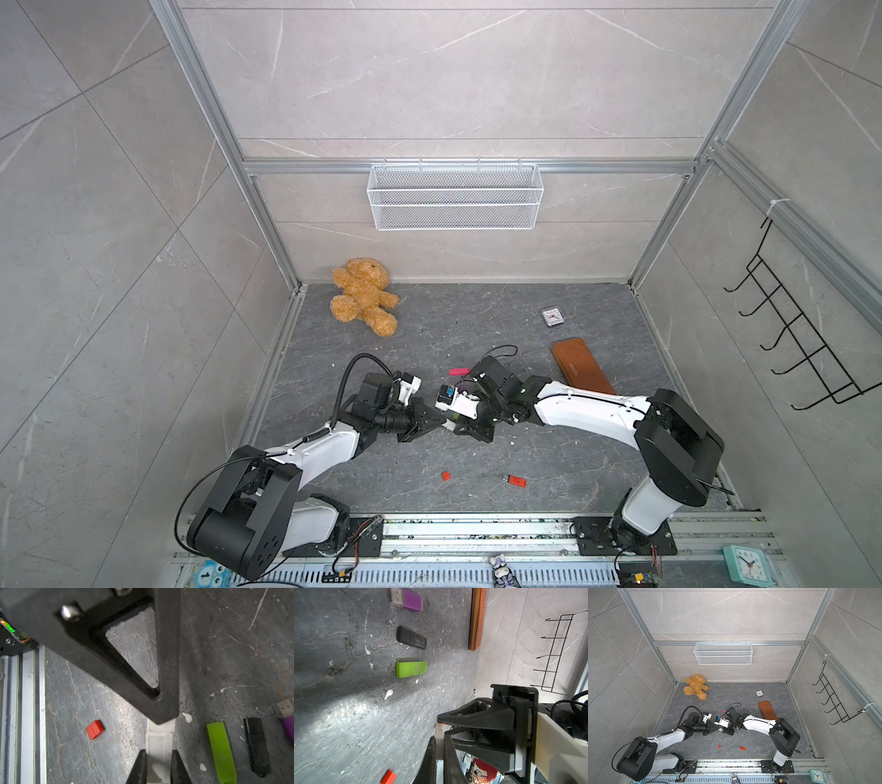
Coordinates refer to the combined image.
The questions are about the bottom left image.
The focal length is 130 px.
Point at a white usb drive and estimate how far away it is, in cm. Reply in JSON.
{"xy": [159, 742], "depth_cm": 8.8}
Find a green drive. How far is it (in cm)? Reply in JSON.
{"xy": [221, 752], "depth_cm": 13.7}
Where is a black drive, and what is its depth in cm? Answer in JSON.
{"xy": [257, 746], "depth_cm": 13.5}
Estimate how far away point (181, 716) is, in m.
0.158
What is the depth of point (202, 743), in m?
0.150
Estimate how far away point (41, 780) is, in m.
0.171
